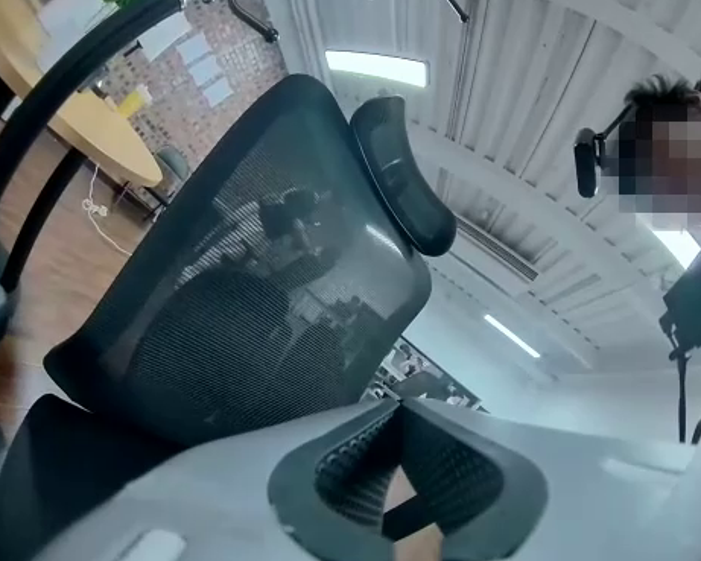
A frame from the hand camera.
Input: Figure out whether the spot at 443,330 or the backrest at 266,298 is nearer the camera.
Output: The backrest at 266,298.
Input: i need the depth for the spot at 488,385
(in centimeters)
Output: About 344.9 centimeters.
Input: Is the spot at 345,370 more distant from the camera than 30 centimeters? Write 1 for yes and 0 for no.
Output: 1
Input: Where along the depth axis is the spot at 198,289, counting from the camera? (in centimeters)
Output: About 24.6 centimeters.
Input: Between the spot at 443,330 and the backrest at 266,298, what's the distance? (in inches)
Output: About 164.1 inches.
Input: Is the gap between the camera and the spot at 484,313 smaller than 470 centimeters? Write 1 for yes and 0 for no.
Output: 1
